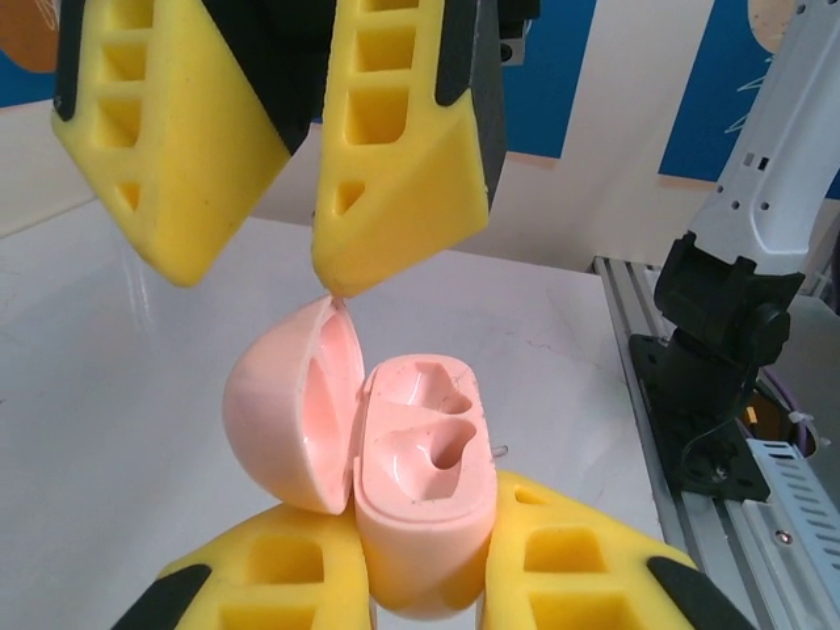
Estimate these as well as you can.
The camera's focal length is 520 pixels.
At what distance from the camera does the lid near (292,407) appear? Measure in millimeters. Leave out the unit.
67
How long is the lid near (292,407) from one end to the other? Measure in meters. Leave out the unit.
0.031
